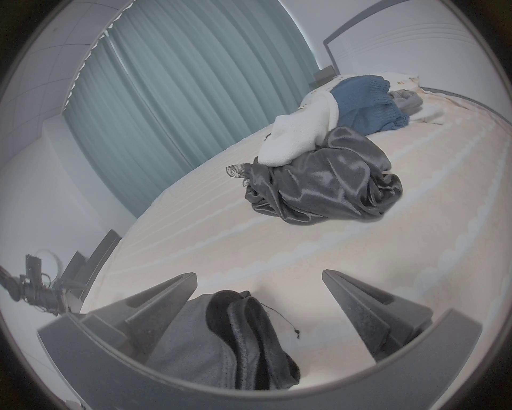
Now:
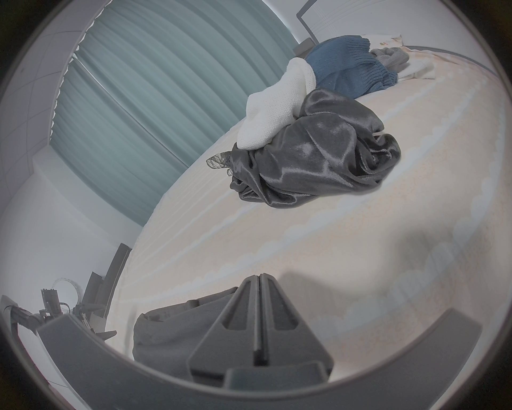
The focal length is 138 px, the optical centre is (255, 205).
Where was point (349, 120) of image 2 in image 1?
[365, 158]
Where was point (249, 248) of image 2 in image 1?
[260, 256]
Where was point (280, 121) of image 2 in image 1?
[303, 146]
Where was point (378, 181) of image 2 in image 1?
[381, 213]
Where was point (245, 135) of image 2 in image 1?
[267, 152]
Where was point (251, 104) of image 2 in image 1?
[277, 124]
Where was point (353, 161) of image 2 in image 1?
[364, 193]
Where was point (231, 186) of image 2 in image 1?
[246, 197]
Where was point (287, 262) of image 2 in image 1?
[297, 272]
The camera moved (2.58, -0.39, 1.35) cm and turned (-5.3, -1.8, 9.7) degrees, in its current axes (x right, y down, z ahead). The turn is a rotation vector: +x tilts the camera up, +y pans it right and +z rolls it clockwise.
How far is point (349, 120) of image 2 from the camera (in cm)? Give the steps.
In image 1: (365, 158)
Lens distortion: too large to triangulate
Depth ≈ 9.1 cm
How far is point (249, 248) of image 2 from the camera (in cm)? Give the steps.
In image 1: (260, 256)
Lens distortion: small
With the camera's turn undone = (260, 256) rotated by (5.3, 1.8, -9.7) degrees = (271, 240)
Disparity in x = 271 - 249 = 22 px
Pixels from centre = 271 - 255 = 16 px
Depth = (focal length × move right - pixels from centre × move ahead) / disparity = (138 × 2.58 - 16 × 1.35) / 22 = (356.04 - 21.6) / 22 = 334.44 / 22 = 15.2 cm
